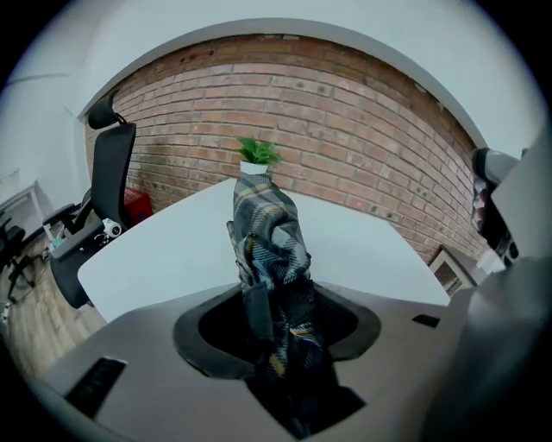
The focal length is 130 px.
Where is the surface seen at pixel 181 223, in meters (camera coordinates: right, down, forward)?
(-0.212, 0.008, 0.257)

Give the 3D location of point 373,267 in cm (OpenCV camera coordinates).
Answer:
(24.4, 11.9, 26.9)

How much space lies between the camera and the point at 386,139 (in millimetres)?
409

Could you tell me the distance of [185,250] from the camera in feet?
0.66

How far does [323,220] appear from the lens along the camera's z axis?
16.45 inches

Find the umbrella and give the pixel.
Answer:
(268, 232)

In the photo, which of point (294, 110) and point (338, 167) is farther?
point (338, 167)

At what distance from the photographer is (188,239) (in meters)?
0.22

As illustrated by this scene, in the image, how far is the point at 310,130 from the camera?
1.510ft

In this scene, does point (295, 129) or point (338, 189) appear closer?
point (295, 129)

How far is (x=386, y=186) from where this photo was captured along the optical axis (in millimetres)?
499

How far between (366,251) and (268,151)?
46.0 cm

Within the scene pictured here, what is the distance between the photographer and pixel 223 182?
519mm

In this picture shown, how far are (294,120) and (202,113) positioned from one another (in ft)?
1.44

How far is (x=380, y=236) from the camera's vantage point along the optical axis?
1.365 feet

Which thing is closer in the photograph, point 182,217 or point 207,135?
point 182,217

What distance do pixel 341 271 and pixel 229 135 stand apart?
2.145ft

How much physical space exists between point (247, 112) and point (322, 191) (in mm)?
476
